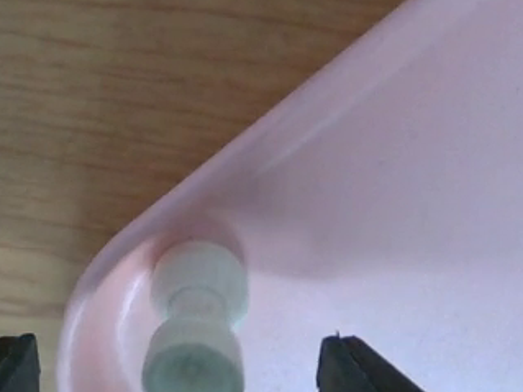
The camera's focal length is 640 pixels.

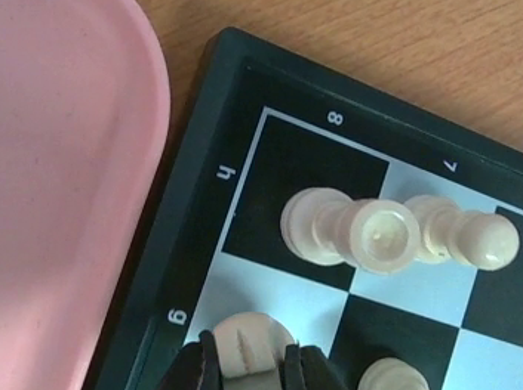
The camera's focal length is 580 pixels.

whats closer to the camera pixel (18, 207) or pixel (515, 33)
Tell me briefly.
Going with pixel (18, 207).
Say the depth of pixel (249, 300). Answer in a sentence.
Pixel (249, 300) sits about 12.6 cm away.
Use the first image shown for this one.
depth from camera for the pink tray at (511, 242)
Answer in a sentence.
It's roughly 11.5 cm from the lens.
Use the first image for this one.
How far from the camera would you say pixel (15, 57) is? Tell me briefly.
Around 10.2 cm.
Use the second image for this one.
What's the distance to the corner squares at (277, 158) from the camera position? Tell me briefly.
Close to 12.7 cm.
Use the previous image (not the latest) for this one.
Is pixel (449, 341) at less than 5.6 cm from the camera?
no
